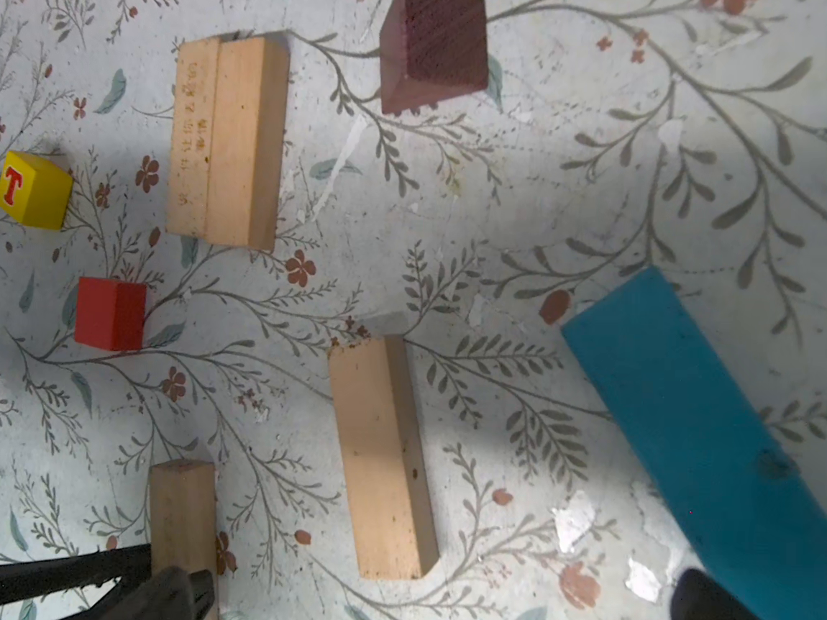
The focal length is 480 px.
Which way should a virtual pan shift the view, left or right, so that the yellow cube at (35, 188) drifts toward the centre?
[A] right [B] left
Answer: [B]
Is it untrue that the dark brown block at (432, 47) is not left of the yellow cube at (35, 188)?
[A] yes [B] no
Answer: [B]
To get the yellow cube at (35, 188) sharp after focusing on the dark brown block at (432, 47), would the focus have to move closer in?
[A] yes [B] no
Answer: [B]
Within the frame, could more equal-width items be lined up side by side to the left of the flowered table cover at (813, 121) than to its right?
[A] no [B] yes
Answer: [B]
